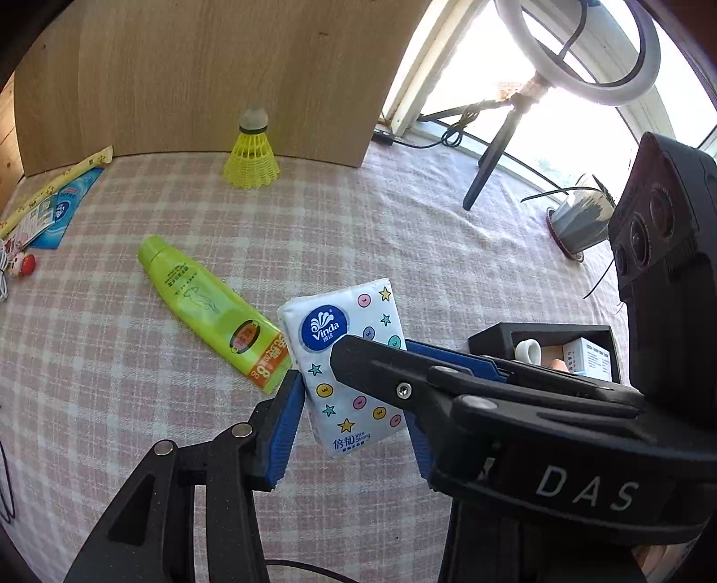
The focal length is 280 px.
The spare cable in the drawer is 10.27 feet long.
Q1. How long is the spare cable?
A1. The spare cable is 10.27 feet long.

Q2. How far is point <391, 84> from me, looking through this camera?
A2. Around 205 mm

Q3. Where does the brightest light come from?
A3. The window at upper right

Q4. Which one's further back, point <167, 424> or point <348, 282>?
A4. Point <348, 282>

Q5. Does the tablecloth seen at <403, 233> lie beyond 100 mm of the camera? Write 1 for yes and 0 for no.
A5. 1

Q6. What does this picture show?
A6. A black gripper with blue pads holds a small tissue pack over a checked cloth, with a green tube, a yellow shuttlecock and a ring light nearby.

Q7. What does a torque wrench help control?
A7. How tightly a fastener is turned

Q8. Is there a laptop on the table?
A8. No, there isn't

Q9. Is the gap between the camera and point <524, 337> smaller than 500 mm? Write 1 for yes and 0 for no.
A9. 1

